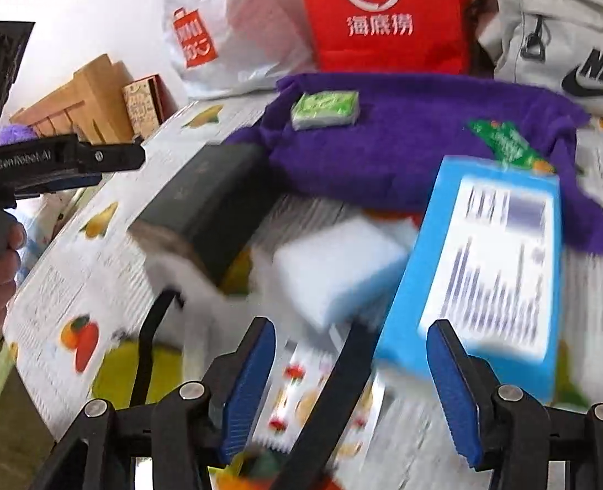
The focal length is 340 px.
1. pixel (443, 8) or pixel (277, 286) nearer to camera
In the depth comparison of pixel (443, 8) and pixel (277, 286), the closer one is pixel (277, 286).
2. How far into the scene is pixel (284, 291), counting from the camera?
Pixel (284, 291) sits 8.2 in from the camera.
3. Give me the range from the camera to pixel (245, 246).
From the viewpoint of this photo, pixel (245, 246) is 11.9 in away.
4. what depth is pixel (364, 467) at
Pixel (364, 467) has a depth from the camera of 6.3 in.
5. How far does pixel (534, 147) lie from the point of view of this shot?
Pixel (534, 147) has a depth from the camera of 10.4 in.
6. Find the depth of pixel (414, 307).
Measured from the camera, pixel (414, 307) is 6.2 in away.
